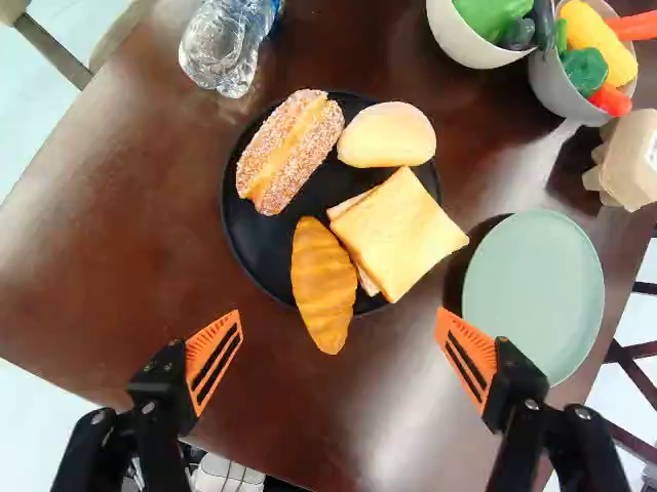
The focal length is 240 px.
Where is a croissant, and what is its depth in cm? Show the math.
Location: (324, 282)
Endpoints: (323, 227), (323, 351)
Size in pixels = 351 - 227 = 124 px
Physical size ≈ 12.5 cm
Distance = focal length · physical size / size in pixels = 240 · 12.5 / 124 = 24.2 cm
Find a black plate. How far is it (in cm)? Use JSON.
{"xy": [259, 238], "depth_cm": 26.4}
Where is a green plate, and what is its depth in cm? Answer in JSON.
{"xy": [535, 281], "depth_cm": 34.7}
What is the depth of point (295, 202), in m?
0.275
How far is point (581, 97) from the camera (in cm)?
29.4
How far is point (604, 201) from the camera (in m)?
0.380
